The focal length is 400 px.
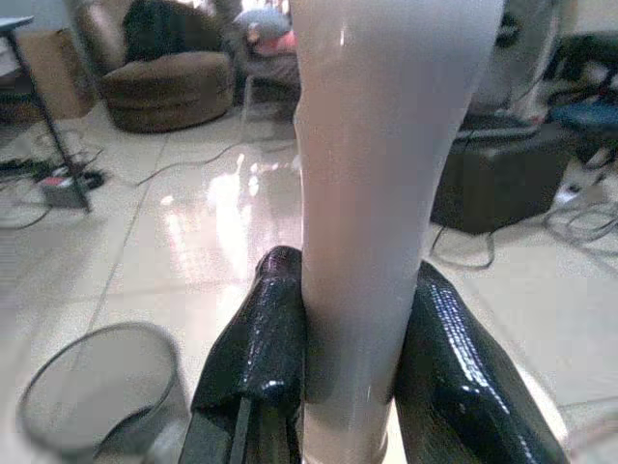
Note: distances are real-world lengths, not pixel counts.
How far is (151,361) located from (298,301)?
0.700 metres

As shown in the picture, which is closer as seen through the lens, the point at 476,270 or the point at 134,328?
the point at 134,328

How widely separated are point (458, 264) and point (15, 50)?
4.356ft

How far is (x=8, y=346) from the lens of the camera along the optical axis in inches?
36.39

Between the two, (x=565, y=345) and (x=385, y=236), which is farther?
(x=565, y=345)

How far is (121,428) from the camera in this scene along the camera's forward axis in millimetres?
706

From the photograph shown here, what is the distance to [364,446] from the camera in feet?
0.288

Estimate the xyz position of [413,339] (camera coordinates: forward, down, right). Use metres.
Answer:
(0.074, 0.020, 0.018)

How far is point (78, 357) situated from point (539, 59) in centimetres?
127.7

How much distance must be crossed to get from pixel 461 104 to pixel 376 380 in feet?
0.170

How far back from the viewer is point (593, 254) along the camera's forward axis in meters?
1.124

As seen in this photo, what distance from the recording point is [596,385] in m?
0.832

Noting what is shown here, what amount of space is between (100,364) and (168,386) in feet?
0.506

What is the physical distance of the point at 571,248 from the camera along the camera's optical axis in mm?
1147

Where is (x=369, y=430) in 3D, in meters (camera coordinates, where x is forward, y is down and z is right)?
(0.085, 0.042, 0.012)

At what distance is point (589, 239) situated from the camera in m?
1.182

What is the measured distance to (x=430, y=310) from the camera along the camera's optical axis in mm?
72

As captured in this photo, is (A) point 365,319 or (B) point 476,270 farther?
(B) point 476,270

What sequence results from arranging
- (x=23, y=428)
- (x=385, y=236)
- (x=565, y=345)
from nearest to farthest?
(x=385, y=236)
(x=23, y=428)
(x=565, y=345)

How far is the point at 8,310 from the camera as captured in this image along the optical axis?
1.017 metres

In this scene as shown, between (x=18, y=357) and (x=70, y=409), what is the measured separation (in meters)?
0.389

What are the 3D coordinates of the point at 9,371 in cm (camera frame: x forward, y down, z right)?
(87.0, 30.7, -67.8)

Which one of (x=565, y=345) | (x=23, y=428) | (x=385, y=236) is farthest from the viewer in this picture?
(x=565, y=345)
